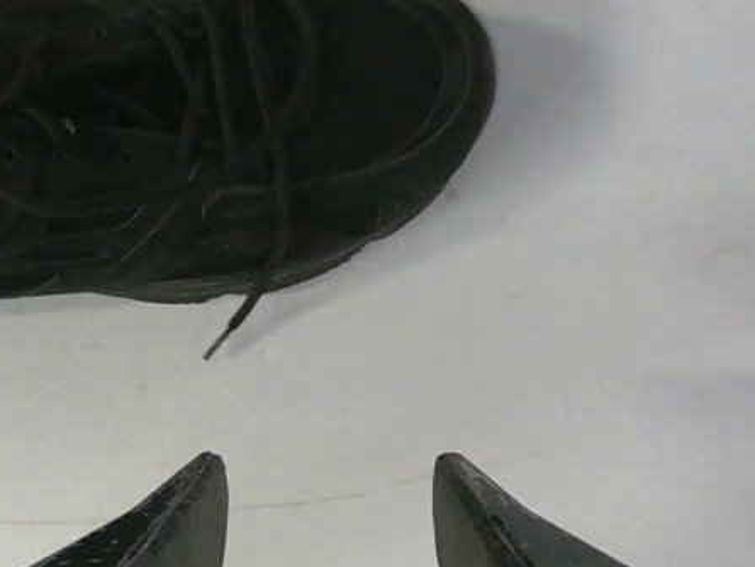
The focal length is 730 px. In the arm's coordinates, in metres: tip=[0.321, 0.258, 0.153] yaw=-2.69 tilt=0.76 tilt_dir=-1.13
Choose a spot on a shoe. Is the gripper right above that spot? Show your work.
Shoe: pixel (156, 141)
Spot straight below the gripper: (326, 381)
Offset right in the picture ≈ -0.047 m
Offset up in the picture ≈ 0.078 m
Picture right, in the arm's axes = (cos(yaw), sin(yaw)) = (cos(-2.69), sin(-2.69)) = (-0.900, -0.436)
Picture up, in the arm's axes = (-sin(yaw), cos(yaw)) = (0.436, -0.900)
Move = offset right * picture right + offset up * picture up = -0.047 * (-0.900, -0.436) + 0.078 * (0.436, -0.900) = (0.076, -0.050) m
New position = tip + move = (0.321, 0.258) + (0.076, -0.050) = (0.397, 0.208) m
Length of the move = sqrt(0.076^2 + (-0.050)^2) = 0.091 m
Lined up (within 0.02 m)? 0.091 >= 0.02, so no
